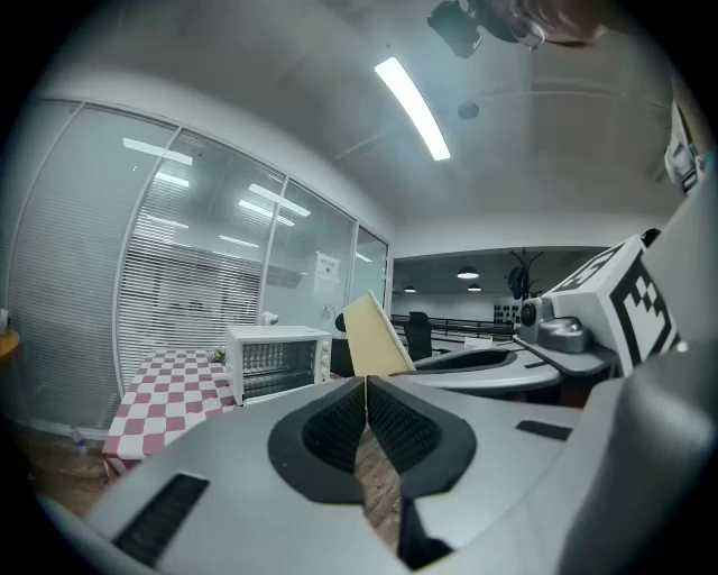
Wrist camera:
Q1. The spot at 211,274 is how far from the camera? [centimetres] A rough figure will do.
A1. 98 centimetres

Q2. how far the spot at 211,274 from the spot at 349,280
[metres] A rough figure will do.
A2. 1.46 metres

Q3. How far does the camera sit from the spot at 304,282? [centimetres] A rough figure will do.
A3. 162 centimetres

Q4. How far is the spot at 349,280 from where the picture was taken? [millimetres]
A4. 2104 millimetres

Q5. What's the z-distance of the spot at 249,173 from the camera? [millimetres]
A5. 1135 millimetres

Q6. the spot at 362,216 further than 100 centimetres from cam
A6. Yes

